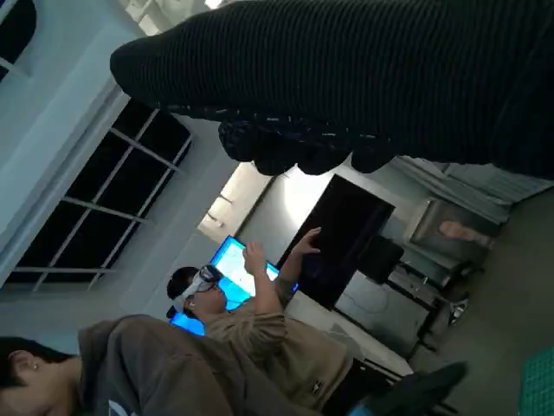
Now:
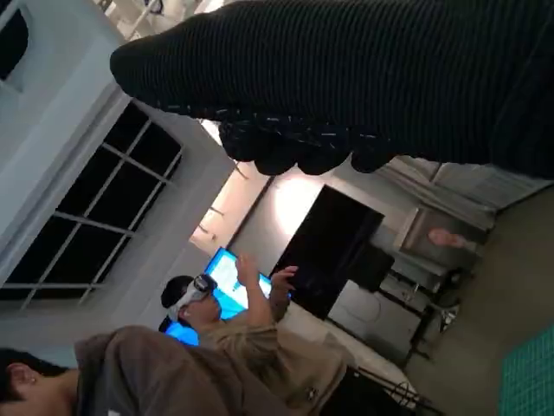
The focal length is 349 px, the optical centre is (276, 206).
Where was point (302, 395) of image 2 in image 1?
[307, 388]
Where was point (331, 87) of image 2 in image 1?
on the gripper
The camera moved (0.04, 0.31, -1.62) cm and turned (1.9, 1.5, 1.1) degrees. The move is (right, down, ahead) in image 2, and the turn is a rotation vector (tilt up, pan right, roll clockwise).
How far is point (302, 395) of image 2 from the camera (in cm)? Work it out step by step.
In image 1: (307, 388)
Lens distortion: small
Corrected for the turn = (307, 388) rotated by (-1.9, -1.5, -1.1) degrees = (302, 402)
Disparity in y = 402 - 395 = 7 px, too small to triangulate
Depth ≈ 96.6 cm
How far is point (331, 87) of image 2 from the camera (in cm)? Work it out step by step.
In image 1: it moves with the camera, so can't triangulate
Depth ≈ 7.1 cm
